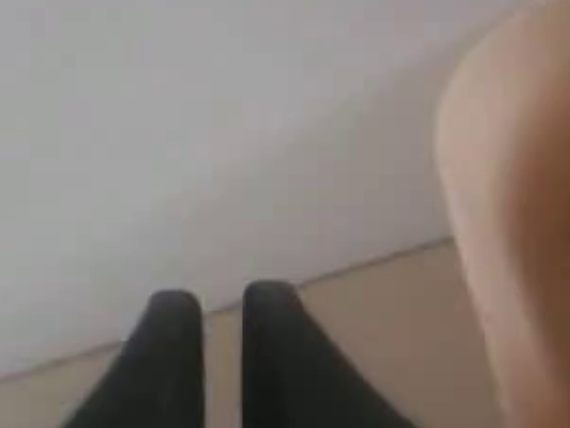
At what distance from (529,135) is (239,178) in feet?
0.389

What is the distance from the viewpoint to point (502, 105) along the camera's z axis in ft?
1.131

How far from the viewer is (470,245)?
0.312 meters

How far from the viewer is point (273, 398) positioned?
0.300 ft

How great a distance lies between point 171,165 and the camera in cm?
38.5

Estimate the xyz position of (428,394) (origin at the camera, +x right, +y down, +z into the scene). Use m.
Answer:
(0.064, 0.081, 0.436)

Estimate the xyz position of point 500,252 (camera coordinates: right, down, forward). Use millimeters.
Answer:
(74, 13, 333)

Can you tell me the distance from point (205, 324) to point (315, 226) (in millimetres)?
337

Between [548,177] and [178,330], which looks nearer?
[178,330]

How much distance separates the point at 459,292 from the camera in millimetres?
453

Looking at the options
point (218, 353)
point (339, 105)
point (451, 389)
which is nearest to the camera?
point (218, 353)

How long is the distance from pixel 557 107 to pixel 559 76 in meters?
0.014

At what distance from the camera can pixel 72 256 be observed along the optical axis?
436 millimetres

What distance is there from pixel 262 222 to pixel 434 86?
0.366 feet

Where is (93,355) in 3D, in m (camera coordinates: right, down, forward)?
(-0.107, 0.079, 0.522)

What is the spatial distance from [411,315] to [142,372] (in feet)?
1.227

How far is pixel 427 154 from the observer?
401mm

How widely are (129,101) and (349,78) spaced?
0.083 meters

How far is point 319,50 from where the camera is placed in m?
0.336

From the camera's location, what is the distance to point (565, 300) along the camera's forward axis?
1.355ft

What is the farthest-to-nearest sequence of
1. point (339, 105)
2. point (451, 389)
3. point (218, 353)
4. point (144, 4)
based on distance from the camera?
point (451, 389)
point (339, 105)
point (144, 4)
point (218, 353)

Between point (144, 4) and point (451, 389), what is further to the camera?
point (451, 389)

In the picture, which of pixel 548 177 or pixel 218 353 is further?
pixel 548 177
